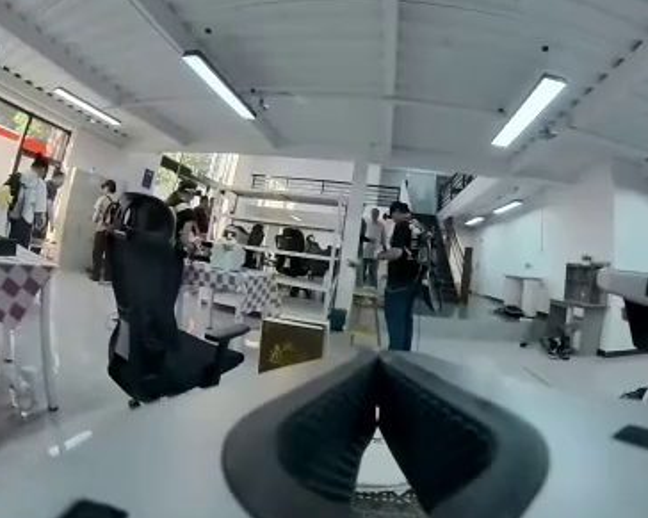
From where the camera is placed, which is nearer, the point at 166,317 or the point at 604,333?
the point at 166,317

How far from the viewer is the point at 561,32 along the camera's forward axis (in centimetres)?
104.2

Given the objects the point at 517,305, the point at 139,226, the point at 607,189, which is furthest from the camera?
the point at 517,305

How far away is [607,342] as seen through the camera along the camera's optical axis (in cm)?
232.9

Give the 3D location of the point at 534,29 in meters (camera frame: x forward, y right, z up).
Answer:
(1.127, 1.495, 1.665)

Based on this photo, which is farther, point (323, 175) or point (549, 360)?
point (323, 175)

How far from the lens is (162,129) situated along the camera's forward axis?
387.4 centimetres

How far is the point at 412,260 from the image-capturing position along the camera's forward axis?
2.342 meters

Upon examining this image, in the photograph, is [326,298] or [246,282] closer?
[246,282]

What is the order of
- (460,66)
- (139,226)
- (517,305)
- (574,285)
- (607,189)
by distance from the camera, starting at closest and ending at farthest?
(139,226)
(460,66)
(607,189)
(574,285)
(517,305)

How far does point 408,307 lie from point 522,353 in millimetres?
2038

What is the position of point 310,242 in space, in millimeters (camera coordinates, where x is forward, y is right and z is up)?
(4594, -232, 270)

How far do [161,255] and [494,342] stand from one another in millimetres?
4153

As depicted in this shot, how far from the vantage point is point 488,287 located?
15.917ft

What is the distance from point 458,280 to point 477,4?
4808 millimetres

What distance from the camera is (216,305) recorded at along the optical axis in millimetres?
4119

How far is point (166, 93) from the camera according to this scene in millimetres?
3046

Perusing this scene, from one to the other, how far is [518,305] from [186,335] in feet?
17.330

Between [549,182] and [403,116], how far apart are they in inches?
107.28

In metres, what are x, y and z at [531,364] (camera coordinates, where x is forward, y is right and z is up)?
(2.526, 2.362, -1.342)

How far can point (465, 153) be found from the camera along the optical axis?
138.45 inches

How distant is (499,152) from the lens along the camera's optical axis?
3165 millimetres

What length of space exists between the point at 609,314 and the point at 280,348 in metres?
4.193
